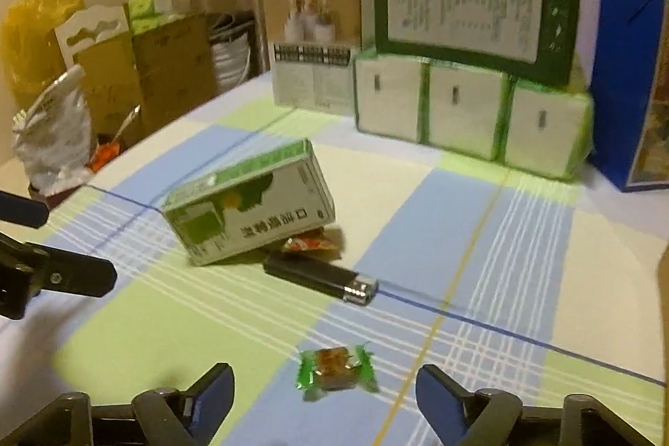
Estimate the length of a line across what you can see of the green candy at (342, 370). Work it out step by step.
Real span ≈ 4.2 cm
Edge pixels: (296, 377), (373, 367)
Span in pixels = √((373 - 296)² + (377 - 367)²) = 78 px
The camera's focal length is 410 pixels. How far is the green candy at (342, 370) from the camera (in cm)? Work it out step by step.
Distance from the camera = focal length · real span / span in pixels = 410 · 4.2 / 78 = 22.1 cm
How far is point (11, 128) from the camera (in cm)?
120.3
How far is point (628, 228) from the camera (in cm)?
31.1
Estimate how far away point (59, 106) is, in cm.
88.6
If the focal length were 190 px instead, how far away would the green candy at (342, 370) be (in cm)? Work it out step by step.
Distance from the camera = focal length · real span / span in pixels = 190 · 4.2 / 78 = 10.2 cm
